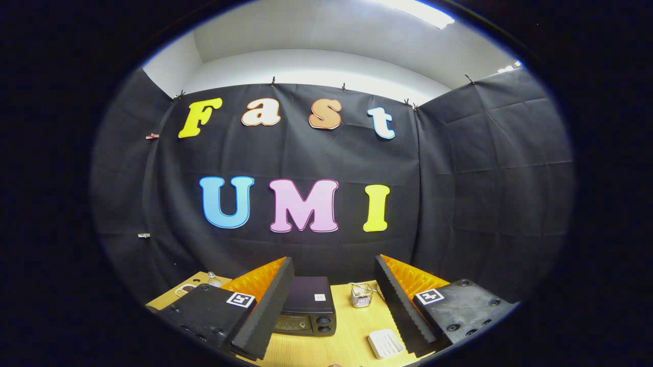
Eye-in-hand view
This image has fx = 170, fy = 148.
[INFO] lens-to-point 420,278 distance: 3.5 inches
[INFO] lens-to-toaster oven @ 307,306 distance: 13.1 inches
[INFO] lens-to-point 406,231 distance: 39.2 inches
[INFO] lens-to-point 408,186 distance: 40.4 inches
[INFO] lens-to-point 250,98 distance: 32.5 inches
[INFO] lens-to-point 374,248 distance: 36.3 inches
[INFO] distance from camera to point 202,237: 26.6 inches
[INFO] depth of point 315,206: 34.3 inches
